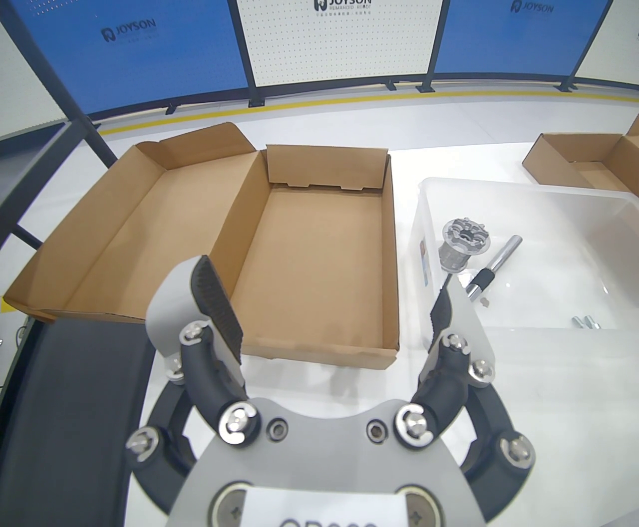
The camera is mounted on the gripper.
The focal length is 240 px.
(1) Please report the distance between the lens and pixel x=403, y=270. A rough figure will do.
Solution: The camera is 34 centimetres from pixel x=403, y=270.
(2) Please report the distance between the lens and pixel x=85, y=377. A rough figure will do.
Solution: The camera is 27 centimetres from pixel x=85, y=377.
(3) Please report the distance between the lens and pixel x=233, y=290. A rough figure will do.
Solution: The camera is 33 centimetres from pixel x=233, y=290.
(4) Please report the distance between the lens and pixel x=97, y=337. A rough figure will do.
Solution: The camera is 30 centimetres from pixel x=97, y=337.
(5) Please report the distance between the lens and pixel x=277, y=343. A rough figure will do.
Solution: The camera is 22 centimetres from pixel x=277, y=343.
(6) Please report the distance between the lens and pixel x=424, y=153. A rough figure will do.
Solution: The camera is 47 centimetres from pixel x=424, y=153.
